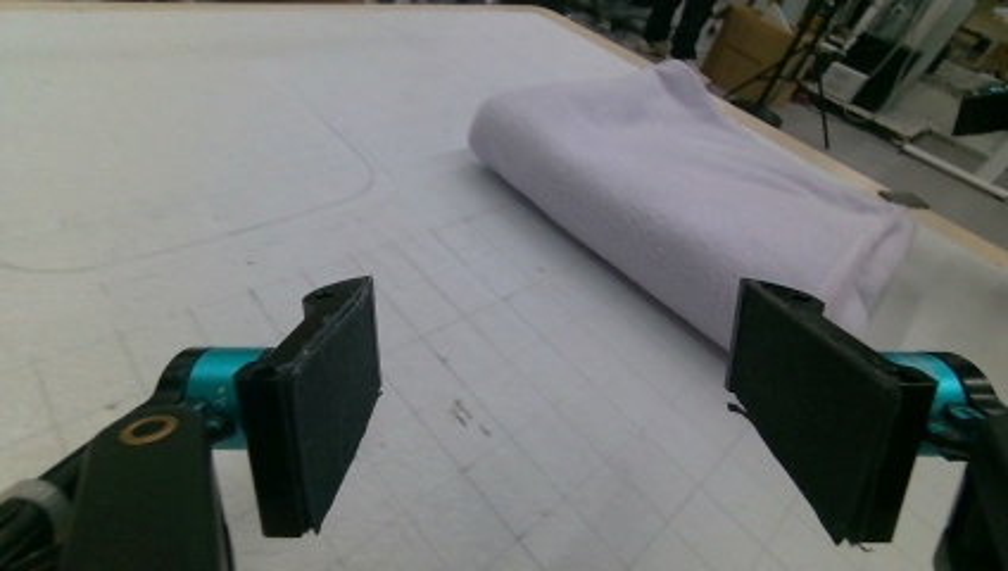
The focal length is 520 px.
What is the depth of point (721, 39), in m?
2.604
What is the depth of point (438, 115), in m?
0.312
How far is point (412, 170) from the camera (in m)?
0.260
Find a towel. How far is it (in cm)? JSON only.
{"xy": [690, 201], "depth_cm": 22.5}
